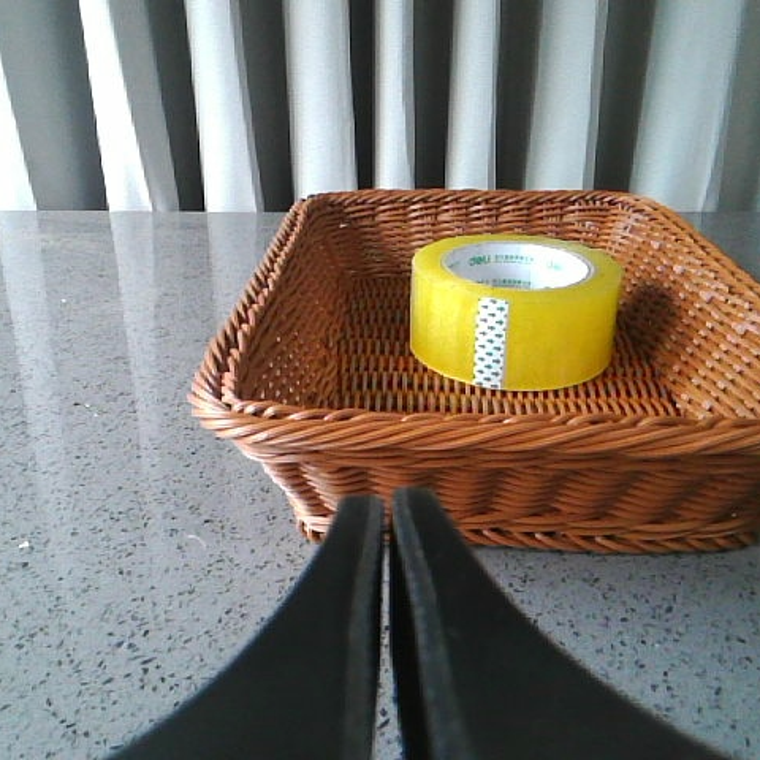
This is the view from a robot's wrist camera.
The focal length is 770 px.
In reality, the tape is 4.2 inches wide.
